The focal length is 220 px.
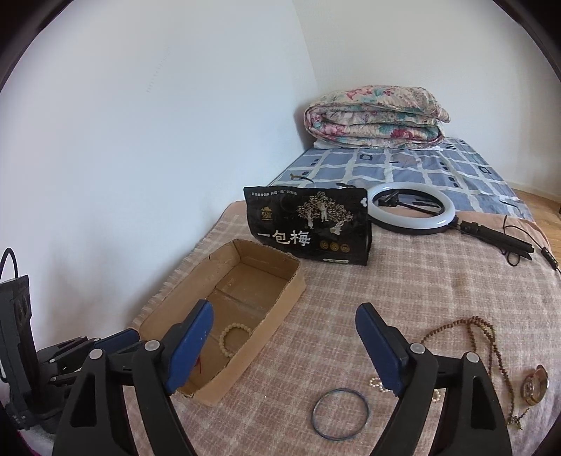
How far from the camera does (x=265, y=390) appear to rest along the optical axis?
0.236 metres

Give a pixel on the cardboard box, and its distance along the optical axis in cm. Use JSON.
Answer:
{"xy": [281, 301], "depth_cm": 28.7}

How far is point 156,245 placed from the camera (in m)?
0.443

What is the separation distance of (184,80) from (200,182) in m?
0.299

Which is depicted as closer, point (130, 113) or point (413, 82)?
point (130, 113)

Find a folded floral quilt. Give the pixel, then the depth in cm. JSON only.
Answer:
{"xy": [376, 115], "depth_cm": 82.1}

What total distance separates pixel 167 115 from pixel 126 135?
12.3 centimetres

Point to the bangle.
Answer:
[340,414]

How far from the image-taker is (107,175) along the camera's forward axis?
0.309m

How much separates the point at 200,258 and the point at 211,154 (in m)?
0.297

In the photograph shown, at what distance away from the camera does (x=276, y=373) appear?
0.253 meters

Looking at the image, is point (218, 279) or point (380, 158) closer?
point (218, 279)

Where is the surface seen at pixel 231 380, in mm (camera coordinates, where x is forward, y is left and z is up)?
(235, 65, -176)

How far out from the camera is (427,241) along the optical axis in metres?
0.367

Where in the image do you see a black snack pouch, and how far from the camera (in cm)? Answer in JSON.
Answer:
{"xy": [308, 224], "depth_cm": 37.7}

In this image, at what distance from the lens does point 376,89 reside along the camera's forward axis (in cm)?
74.7

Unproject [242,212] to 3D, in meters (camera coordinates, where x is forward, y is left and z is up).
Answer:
(0.614, 0.114, 0.092)

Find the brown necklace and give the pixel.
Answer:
(490, 336)

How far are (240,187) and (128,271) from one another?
43.7 cm

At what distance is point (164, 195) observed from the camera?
1.468ft

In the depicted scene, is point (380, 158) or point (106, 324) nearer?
point (106, 324)

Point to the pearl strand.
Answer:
(376, 381)

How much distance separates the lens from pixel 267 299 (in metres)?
0.351
